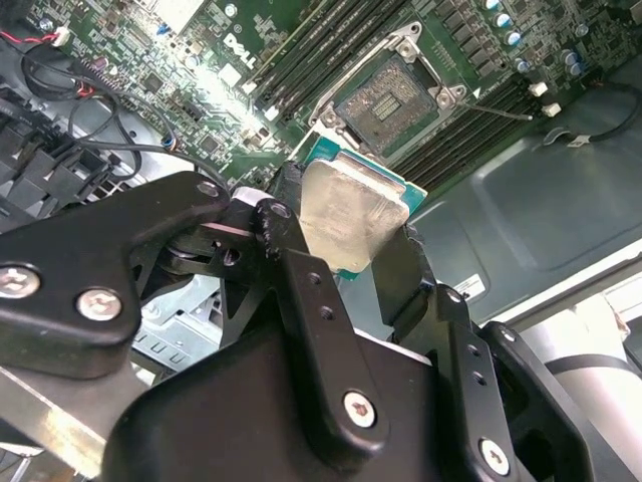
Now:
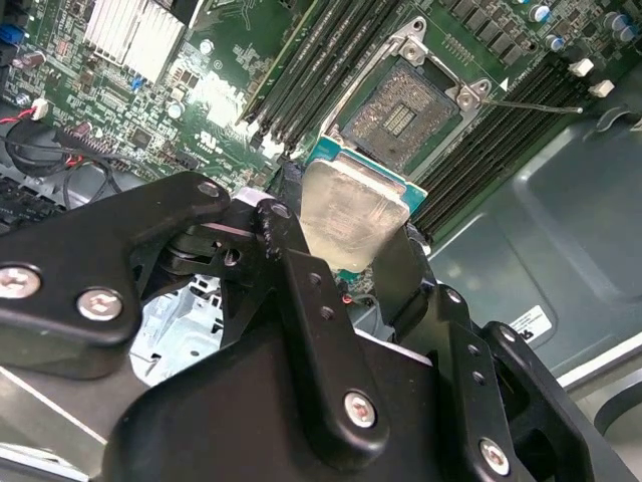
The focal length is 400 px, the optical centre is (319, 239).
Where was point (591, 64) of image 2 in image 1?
[546, 88]
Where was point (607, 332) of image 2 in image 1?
[525, 291]
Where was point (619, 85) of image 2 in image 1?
[565, 111]
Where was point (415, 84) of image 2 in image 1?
[404, 79]
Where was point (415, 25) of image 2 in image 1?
[412, 28]
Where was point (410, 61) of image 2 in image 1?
[404, 58]
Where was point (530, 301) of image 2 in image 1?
[471, 271]
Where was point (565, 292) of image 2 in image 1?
[499, 264]
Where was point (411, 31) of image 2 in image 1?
[408, 32]
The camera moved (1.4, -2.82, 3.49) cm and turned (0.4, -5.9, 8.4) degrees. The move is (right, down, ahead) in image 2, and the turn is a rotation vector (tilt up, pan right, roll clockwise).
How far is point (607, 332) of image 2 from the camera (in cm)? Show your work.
Same point in image 1: (525, 291)
Lens distortion: small
Without the rotation = (525, 291) rotated by (-0.4, 5.9, -8.4) degrees = (586, 261)
Parallax in y = 261 - 332 = -71 px
Pixels from centre = 261 - 239 = 22 px
Depth = (focal length * move down - pixels from centre * move ahead) / parallax = (400 * (-2.82) - 22 * 3.49) / (-71) = (-1128 - 76.78) / (-71) = -1204.78 / (-71) = 17.0 cm
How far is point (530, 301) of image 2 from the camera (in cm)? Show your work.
Same point in image 1: (471, 271)
Lens distortion: small
Without the rotation = (471, 271) rotated by (-0.4, 5.9, -8.4) degrees = (524, 249)
Parallax in y = 249 - 301 = -52 px
Pixels from centre = 249 - 239 = 10 px
Depth = (focal length * move down - pixels from centre * move ahead) / parallax = (400 * (-2.82) - 10 * 3.49) / (-52) = (-1128 - 34.9) / (-52) = -1162.9 / (-52) = 22.4 cm
